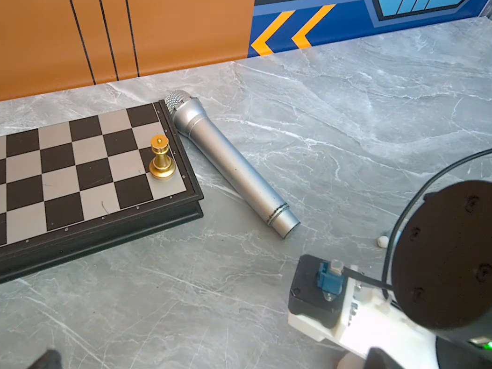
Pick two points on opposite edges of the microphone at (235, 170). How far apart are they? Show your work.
True size ≈ 22.7 cm
Endpoints: (170, 94), (288, 233)
Size in pixels = √((288 - 170)² + (233 - 94)²) = 182 px
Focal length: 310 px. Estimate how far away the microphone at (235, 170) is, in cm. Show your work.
Depth = focal length · true size / size in pixels = 310 · 22.7 / 182 = 38.7 cm
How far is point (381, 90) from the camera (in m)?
0.515
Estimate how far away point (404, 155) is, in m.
0.436
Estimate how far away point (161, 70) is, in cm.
54.7
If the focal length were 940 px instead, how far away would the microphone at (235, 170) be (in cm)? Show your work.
Depth = focal length · true size / size in pixels = 940 · 22.7 / 182 = 117.2 cm
